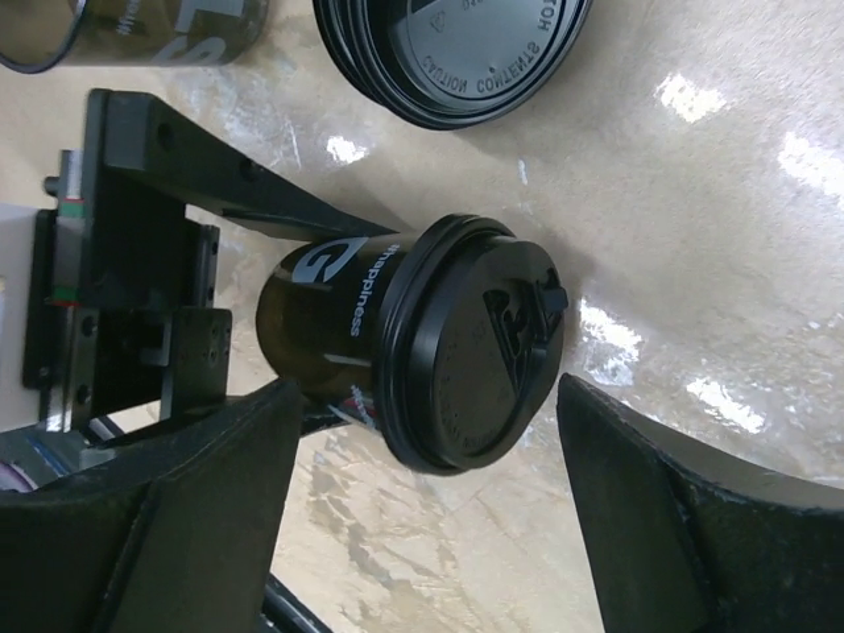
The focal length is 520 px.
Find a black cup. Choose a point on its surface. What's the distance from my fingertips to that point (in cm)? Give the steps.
Where the fingertips would meet: at (427, 387), depth: about 14.9 cm
Black cup: at (426, 336), depth: about 13.9 cm
Ahead = object depth - fingertip depth = 13.9 - 14.9 = -1.0 cm
Right of the fingertips: about 0.0 cm
Down from the fingertips: about -1.5 cm
Straight-line distance = sqrt(ahead^2 + right^2 + down^2) = sqrt((-1.0)^2 + 0.0^2 + (-1.5)^2) = 1.8 cm
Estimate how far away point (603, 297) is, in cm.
20.4
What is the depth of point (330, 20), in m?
0.19
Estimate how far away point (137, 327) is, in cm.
18.6
